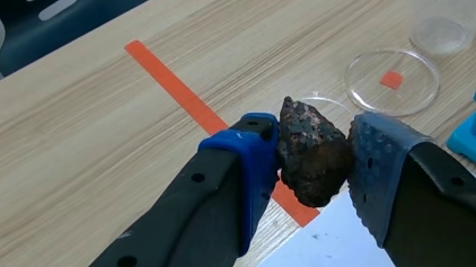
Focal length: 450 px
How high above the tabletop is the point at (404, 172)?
0.226 meters
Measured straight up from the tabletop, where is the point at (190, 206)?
0.244 meters
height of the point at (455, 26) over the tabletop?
0.033 meters
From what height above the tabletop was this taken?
0.323 meters
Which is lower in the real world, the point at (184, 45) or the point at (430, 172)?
the point at (184, 45)
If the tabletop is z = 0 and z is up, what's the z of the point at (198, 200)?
0.243 meters
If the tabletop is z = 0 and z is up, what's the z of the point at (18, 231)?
0.000 meters
